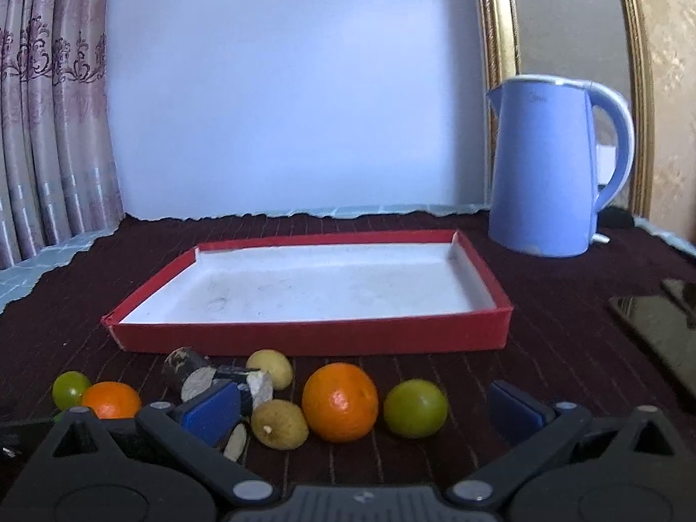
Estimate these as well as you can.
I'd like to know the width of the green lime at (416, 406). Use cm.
approximately 3.4 cm
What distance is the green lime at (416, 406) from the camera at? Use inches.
approximately 7.2 in
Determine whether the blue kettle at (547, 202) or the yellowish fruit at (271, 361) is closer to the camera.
the yellowish fruit
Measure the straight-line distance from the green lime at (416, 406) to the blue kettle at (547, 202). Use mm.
approximately 361 mm
